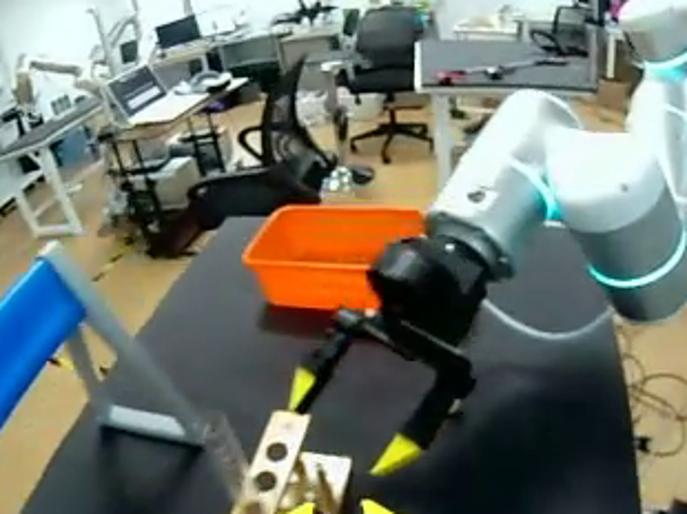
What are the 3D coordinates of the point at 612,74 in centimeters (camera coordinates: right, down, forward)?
(266.7, -194.8, 394.6)

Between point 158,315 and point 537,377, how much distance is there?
564mm

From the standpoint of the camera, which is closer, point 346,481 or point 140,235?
point 346,481

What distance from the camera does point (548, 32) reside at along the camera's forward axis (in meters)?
4.031

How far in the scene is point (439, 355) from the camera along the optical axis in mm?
352

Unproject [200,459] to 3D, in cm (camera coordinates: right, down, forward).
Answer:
(-16.2, 22.4, 47.6)

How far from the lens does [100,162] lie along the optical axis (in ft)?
13.747

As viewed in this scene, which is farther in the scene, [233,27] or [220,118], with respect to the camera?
[233,27]

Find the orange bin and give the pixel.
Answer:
(324, 260)

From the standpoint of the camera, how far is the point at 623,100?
12.251 feet

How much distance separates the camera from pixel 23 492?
4.099 ft

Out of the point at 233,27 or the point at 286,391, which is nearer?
the point at 286,391

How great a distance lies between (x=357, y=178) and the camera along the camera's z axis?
272.4cm

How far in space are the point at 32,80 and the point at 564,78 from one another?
9.141ft

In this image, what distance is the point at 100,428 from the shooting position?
52.6 centimetres

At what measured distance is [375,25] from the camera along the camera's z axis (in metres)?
3.074

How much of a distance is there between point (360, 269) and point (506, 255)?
0.785 ft

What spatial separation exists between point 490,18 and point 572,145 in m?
3.805
